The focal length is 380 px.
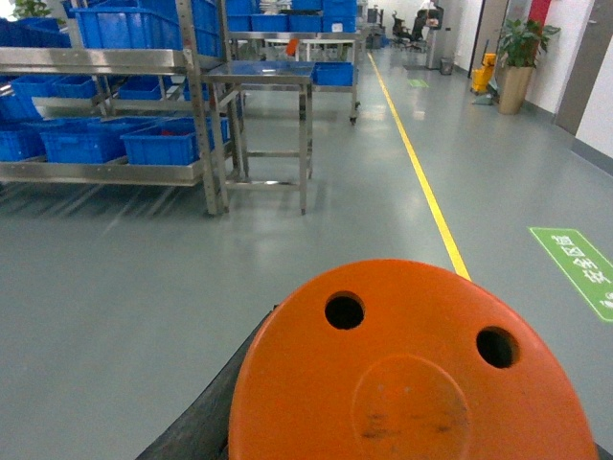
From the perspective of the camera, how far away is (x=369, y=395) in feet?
0.237

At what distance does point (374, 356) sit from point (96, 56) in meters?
2.086

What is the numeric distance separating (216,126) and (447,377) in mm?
2165

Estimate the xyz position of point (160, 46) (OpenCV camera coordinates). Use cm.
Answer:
(-70.9, -89.6, 177.8)

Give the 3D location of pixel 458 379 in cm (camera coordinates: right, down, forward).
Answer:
(2.8, 2.7, 7.4)

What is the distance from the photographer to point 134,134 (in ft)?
6.844

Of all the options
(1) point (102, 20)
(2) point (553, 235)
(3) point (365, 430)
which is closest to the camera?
(3) point (365, 430)

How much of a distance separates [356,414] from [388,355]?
0.013 meters

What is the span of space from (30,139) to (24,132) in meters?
0.049

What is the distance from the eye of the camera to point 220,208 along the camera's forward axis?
93.77 inches

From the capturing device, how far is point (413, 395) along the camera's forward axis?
72 millimetres

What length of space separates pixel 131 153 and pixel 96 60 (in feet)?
1.500

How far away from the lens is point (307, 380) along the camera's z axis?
0.243 feet

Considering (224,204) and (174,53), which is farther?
(224,204)

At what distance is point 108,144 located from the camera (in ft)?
6.905

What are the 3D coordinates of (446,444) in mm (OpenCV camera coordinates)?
(23, 36, 67)

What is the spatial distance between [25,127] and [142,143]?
104.4 centimetres

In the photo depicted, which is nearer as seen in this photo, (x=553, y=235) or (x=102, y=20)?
(x=102, y=20)

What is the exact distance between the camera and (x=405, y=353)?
0.253ft

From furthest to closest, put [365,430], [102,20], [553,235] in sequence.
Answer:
[553,235] → [102,20] → [365,430]

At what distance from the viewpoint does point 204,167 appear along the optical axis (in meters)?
2.114

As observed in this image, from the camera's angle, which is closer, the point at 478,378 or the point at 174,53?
the point at 478,378

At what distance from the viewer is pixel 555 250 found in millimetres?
2013
